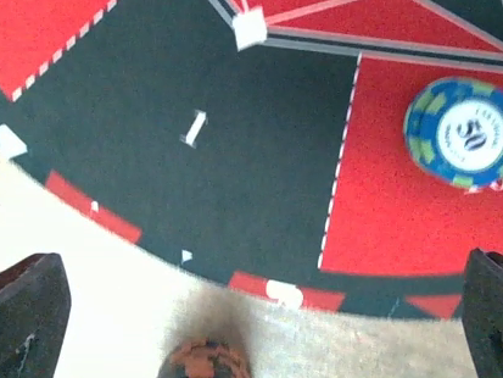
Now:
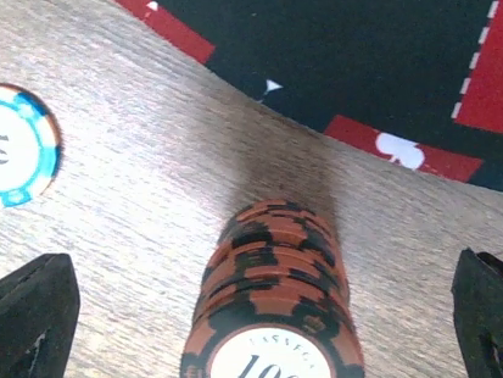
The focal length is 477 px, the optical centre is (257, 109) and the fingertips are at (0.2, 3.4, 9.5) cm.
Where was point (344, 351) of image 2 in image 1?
out of view
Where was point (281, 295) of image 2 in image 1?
out of view
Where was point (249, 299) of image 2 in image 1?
out of view
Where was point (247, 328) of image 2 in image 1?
out of view
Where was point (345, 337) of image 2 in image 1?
out of view
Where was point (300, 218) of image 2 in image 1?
[214, 356]
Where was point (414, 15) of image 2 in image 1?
[280, 196]
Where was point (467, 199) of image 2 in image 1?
[339, 325]
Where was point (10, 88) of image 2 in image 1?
out of view
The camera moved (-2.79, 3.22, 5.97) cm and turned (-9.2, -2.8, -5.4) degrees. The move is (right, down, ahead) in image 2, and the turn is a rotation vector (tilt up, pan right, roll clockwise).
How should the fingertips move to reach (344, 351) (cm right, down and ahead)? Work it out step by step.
In image 1: out of view, so can't triangulate
Depth ≈ 10.0 cm
Right of the camera = (x - centre x) · depth / focal length = (344 - 257) · 10.0 / 477 = 1.8 cm
Down from the camera = (y - centre y) · depth / focal length = (351 - 109) · 10.0 / 477 = 5.1 cm
Offset = (right, down, depth) - fingertips = (1.8, 5.1, 10.0) - (0.2, 3.4, 9.5) = (1.6, 1.7, 0.5) cm
Between the fingers? maybe
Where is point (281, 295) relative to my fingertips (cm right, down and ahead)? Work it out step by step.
In image 1: out of view, so can't triangulate
Depth ≈ 10.3 cm
Right of the camera = (x - centre x) · depth / focal length = (281 - 257) · 10.3 / 477 = 0.5 cm
Down from the camera = (y - centre y) · depth / focal length = (295 - 109) · 10.3 / 477 = 4.0 cm
Offset = (right, down, depth) - fingertips = (0.5, 4.0, 10.3) - (0.2, 3.4, 9.5) = (0.3, 0.6, 0.8) cm
Between the fingers? yes
